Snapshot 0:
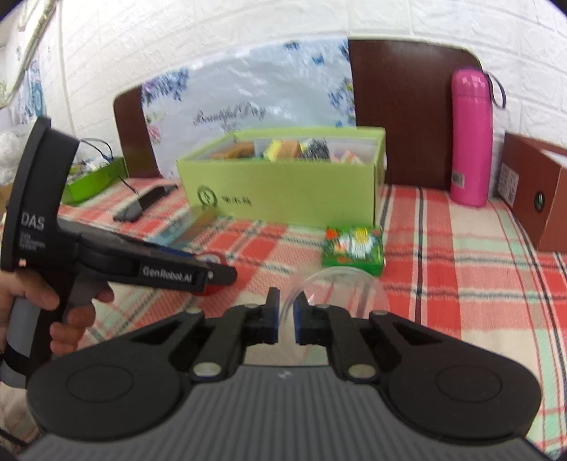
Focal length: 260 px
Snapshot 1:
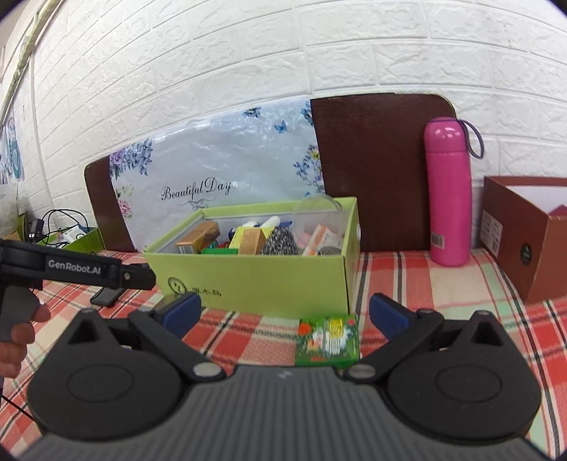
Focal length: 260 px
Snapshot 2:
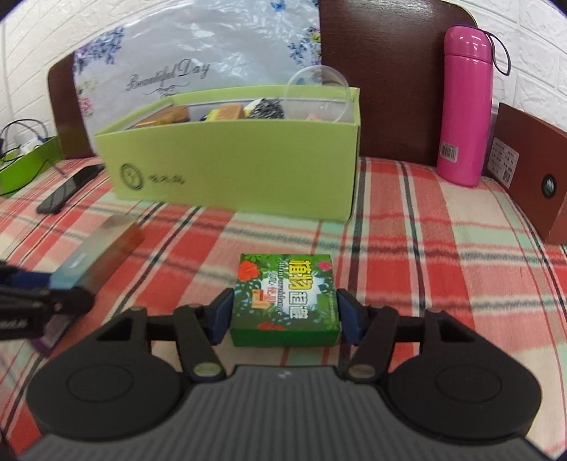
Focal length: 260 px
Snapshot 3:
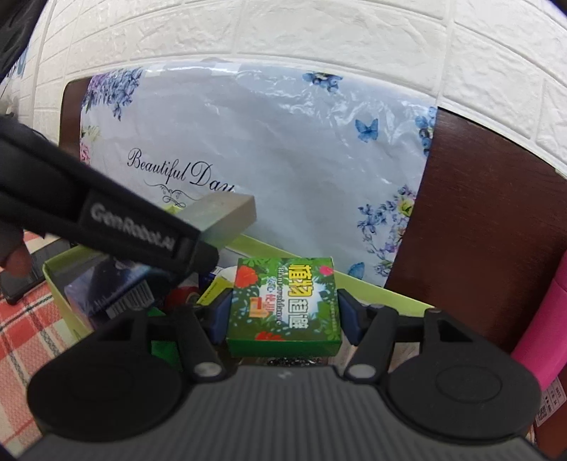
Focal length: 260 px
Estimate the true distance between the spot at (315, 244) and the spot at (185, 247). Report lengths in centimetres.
~15.3 cm
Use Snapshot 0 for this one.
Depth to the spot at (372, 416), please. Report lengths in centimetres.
~4.1 cm
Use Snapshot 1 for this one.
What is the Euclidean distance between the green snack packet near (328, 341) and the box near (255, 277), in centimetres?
~10.2 cm
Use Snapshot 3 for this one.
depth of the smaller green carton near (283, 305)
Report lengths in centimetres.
~12.7 cm
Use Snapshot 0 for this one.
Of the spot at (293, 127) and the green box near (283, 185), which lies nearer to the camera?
the green box near (283, 185)
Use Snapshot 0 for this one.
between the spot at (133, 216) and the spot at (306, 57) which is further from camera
the spot at (133, 216)
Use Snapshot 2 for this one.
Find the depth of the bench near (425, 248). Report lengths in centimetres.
~19.2 cm
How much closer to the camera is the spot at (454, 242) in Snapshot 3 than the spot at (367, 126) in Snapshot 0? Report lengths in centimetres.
20.1 cm
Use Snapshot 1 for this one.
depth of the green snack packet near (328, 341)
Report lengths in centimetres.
~23.7 cm
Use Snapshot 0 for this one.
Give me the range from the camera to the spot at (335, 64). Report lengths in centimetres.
~34.6 cm
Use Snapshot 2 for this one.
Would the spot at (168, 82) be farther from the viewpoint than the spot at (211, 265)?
yes
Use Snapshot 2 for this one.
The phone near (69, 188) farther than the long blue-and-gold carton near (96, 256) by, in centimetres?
~14.0 cm
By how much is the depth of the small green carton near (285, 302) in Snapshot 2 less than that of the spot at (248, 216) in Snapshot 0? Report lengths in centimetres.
22.7 cm
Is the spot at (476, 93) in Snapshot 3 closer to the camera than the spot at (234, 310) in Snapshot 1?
yes
